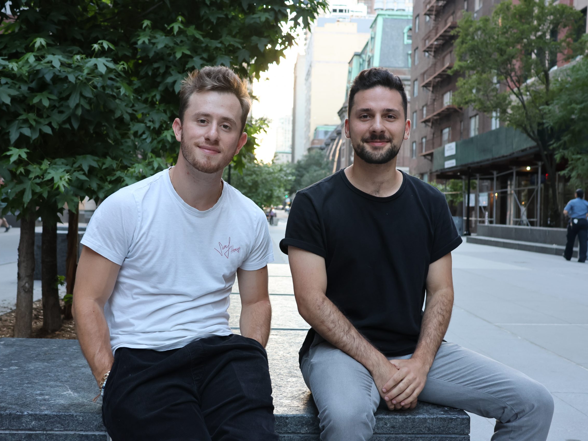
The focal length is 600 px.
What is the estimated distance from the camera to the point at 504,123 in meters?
32.1

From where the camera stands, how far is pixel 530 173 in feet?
98.1

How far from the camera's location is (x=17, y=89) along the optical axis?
407cm

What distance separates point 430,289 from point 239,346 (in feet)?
3.35

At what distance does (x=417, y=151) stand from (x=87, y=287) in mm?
54387

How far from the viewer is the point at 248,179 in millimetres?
32208

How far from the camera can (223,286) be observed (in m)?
2.53

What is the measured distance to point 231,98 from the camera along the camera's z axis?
2.61 meters

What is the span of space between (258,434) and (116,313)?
30.2 inches

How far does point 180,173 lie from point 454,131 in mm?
44242

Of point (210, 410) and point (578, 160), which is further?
point (578, 160)

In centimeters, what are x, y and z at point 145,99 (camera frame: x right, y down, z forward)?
(-126, -103, 506)

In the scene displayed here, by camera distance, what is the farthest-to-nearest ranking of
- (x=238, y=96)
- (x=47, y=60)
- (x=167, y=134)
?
(x=167, y=134) → (x=47, y=60) → (x=238, y=96)

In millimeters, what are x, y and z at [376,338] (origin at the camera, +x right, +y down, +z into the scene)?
(370, 534, 2713)

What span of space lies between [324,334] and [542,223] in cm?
2768

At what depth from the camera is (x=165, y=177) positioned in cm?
259

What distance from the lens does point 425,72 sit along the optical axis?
51579 mm

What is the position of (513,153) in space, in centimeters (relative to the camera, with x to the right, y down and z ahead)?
(944, -289, 2601)

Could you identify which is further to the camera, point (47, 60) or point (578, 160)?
point (578, 160)

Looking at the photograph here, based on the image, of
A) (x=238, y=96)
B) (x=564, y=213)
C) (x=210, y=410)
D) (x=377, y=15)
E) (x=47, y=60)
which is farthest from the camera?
(x=377, y=15)

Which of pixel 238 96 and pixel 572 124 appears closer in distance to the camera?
pixel 238 96

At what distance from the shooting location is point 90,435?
8.02 ft

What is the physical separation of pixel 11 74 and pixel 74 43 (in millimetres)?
958
